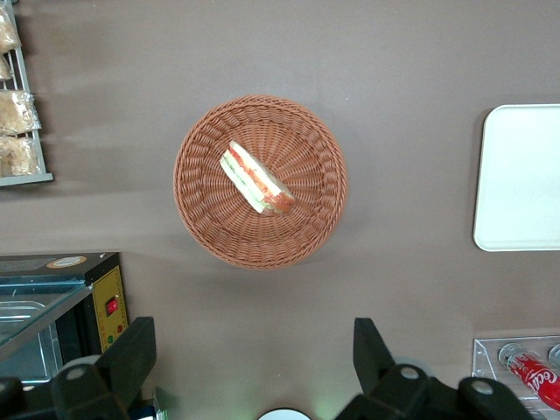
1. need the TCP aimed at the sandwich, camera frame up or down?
up
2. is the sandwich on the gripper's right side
no
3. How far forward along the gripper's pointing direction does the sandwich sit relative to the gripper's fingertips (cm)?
37.3 centimeters
